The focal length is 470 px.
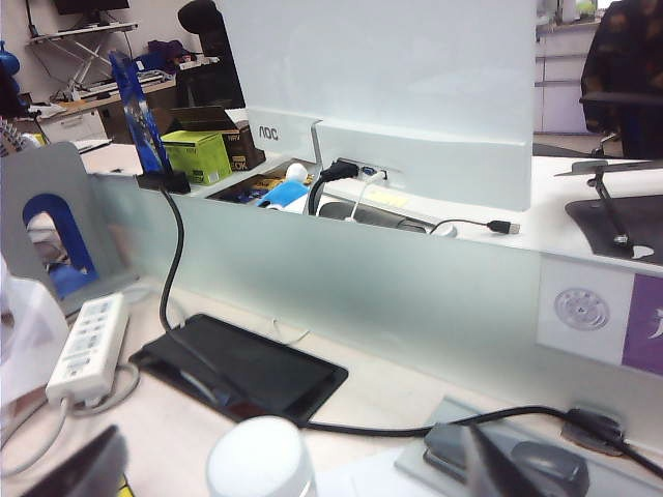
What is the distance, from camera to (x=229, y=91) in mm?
2228

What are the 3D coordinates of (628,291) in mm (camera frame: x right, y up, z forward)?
(195, -30, 318)

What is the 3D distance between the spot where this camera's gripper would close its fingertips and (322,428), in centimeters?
37.1

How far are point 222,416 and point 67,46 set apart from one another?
13.772ft

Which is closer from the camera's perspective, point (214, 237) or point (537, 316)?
point (537, 316)

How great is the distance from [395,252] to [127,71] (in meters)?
0.631

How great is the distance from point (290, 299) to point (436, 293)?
0.213 m

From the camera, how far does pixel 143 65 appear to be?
12.543 feet

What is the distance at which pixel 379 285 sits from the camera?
474mm

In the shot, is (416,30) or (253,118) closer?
(416,30)

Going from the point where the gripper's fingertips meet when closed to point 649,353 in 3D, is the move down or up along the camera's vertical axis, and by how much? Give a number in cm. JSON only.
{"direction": "down", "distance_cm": 3.7}

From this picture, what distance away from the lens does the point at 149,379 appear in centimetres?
55.0

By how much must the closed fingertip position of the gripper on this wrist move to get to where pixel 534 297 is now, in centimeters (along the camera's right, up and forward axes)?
(16.2, -0.2, 27.3)

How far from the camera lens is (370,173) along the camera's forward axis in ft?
1.992

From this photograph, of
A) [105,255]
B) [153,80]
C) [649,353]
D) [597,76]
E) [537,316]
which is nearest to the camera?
[649,353]

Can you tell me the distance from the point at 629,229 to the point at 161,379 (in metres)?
0.573

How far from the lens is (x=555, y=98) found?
10.924 feet

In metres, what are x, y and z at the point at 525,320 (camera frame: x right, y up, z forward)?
(0.153, -0.060, 0.384)

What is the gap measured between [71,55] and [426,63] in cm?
416.5

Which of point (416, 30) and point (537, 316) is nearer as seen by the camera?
point (537, 316)

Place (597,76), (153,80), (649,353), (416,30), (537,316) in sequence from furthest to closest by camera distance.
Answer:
(153,80) > (597,76) > (416,30) > (537,316) > (649,353)

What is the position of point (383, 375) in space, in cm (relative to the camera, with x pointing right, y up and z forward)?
(4.9, -13.5, 49.7)

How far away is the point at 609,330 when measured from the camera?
340mm

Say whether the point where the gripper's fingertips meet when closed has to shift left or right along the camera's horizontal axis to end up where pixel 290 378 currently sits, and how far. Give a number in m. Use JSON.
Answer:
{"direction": "left", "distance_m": 0.041}

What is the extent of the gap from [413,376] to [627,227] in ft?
1.037

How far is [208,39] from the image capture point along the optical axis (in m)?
2.251

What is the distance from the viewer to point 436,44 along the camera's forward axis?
468mm
